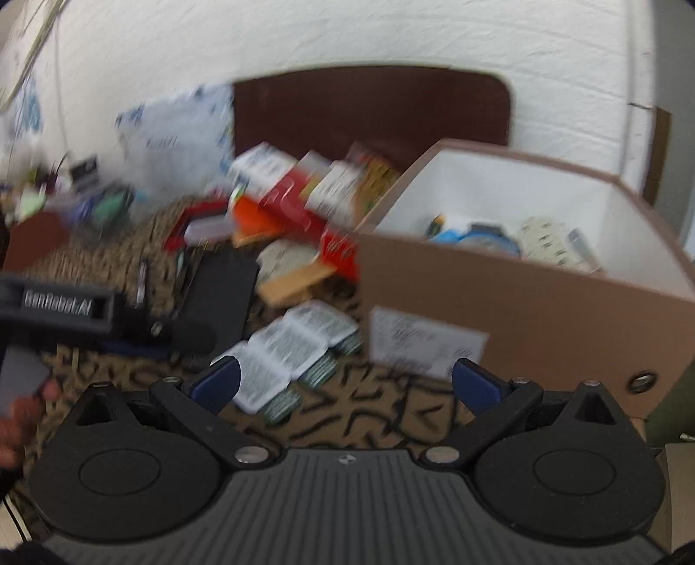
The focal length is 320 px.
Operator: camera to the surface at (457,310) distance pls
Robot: 0.189 m.
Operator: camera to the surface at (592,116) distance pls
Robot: 0.303 m.
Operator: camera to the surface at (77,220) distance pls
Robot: 0.414 m.
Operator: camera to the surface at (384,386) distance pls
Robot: 0.233 m.
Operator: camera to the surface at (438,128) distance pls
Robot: 0.371 m.
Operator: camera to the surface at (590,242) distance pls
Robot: 0.330 m.
